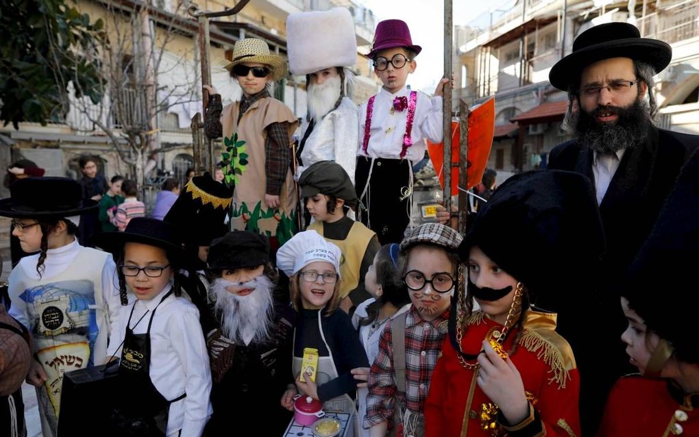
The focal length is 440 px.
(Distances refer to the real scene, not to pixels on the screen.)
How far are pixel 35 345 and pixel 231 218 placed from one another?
1640mm

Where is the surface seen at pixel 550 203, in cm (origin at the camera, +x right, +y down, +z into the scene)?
(68, -5, 149)

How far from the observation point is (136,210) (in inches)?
238

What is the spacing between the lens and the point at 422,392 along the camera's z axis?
2.03m

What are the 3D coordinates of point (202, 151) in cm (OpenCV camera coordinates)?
(-127, -58, 379)

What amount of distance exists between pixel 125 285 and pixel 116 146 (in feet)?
23.9

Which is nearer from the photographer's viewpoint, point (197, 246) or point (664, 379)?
point (664, 379)

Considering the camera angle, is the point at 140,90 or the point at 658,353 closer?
the point at 658,353

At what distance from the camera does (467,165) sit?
299 centimetres

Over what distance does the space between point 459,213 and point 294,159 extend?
154 centimetres

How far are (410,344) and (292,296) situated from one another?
2.70 feet

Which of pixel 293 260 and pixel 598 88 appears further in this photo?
pixel 293 260

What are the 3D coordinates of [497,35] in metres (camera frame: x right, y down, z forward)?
(9.34, -11.49, 27.58)

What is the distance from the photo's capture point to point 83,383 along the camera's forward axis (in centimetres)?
209

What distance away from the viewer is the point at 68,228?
274 cm

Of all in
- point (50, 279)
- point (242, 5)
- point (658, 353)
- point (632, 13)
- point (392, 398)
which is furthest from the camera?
point (632, 13)

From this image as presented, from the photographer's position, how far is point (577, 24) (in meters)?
22.4

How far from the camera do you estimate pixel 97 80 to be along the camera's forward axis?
28.2ft

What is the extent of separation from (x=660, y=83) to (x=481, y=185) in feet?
34.6

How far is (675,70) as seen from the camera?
1405cm

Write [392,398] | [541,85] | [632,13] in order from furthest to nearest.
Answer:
[541,85]
[632,13]
[392,398]

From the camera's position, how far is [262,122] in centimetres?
355

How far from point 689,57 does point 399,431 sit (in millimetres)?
16680
